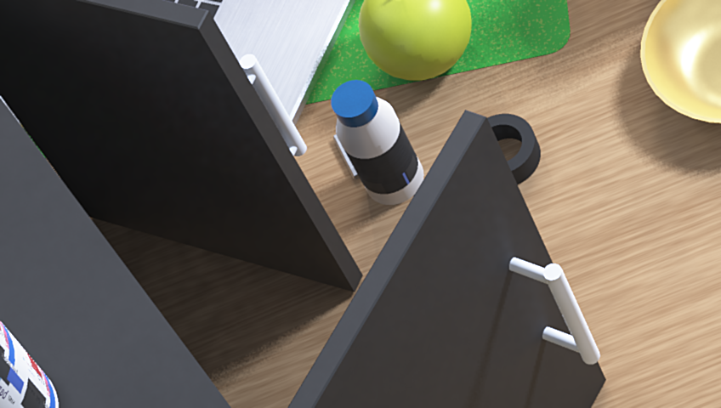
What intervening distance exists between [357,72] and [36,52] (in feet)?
1.01

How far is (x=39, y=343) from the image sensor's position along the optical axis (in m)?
1.46

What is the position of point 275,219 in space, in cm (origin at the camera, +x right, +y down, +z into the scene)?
(-5.8, 1.1, 175.9)

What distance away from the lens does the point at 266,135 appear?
165.0cm

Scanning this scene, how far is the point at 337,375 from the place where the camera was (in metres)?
1.40

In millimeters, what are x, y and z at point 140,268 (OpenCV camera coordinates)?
(-158, 46, 1880)

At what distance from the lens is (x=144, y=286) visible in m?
1.87

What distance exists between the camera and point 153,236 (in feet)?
6.20

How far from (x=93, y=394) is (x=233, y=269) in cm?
42.9

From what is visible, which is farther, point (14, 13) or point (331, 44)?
point (331, 44)

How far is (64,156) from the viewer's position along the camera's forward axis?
71.93 inches

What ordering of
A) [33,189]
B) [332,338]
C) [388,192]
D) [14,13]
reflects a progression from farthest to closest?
[388,192] → [14,13] → [33,189] → [332,338]

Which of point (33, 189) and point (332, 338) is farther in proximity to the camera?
point (33, 189)

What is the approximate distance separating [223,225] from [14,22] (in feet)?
0.78

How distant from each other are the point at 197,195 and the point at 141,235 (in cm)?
12.6

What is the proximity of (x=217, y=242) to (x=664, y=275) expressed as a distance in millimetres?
319

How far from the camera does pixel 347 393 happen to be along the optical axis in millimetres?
1418

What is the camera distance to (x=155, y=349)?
1438 mm

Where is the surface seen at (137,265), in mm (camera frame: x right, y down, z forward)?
(-161, 44, 1882)

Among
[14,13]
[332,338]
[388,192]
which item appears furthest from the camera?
[388,192]

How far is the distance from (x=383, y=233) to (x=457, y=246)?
0.36 metres

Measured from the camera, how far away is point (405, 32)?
183.5 centimetres
